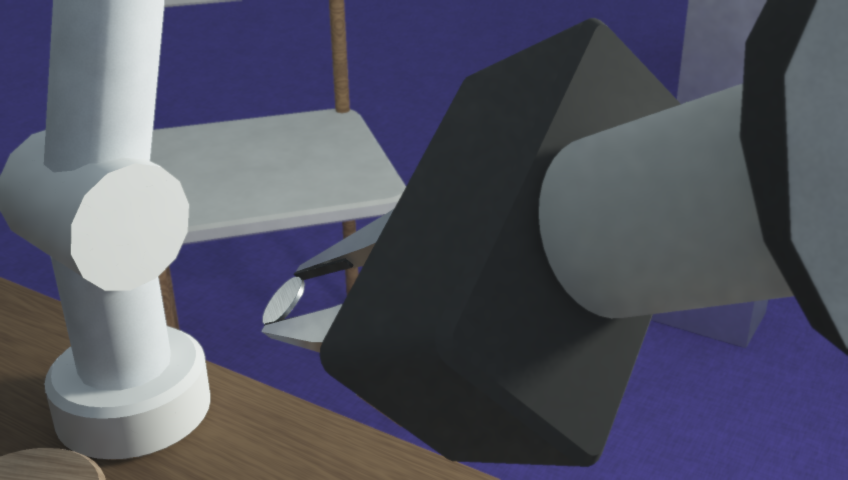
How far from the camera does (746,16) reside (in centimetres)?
168.5

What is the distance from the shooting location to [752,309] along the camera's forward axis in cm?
191.7

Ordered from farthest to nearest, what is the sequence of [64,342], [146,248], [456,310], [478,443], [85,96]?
[64,342] > [146,248] > [85,96] > [478,443] > [456,310]

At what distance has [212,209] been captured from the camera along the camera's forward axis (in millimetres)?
1523

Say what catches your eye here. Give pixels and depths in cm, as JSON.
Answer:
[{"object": "coin", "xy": [284, 300], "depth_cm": 39.7}]

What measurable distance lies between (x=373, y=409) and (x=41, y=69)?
233.8 centimetres

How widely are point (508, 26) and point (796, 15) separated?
3846mm

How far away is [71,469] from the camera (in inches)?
13.24

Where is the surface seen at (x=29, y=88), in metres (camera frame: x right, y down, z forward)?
(-1.357, -0.521, 3.353)

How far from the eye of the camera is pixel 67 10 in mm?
434

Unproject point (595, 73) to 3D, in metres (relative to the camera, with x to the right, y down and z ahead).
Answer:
(0.047, -0.045, 0.265)

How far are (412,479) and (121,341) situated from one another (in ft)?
0.538

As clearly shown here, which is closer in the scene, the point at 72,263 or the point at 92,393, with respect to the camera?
the point at 72,263

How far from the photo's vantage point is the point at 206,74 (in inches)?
136.08

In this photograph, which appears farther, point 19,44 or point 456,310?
point 19,44

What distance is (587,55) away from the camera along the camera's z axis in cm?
26.4

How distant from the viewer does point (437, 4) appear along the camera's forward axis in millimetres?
4213

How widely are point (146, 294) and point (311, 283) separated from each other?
171.6 cm
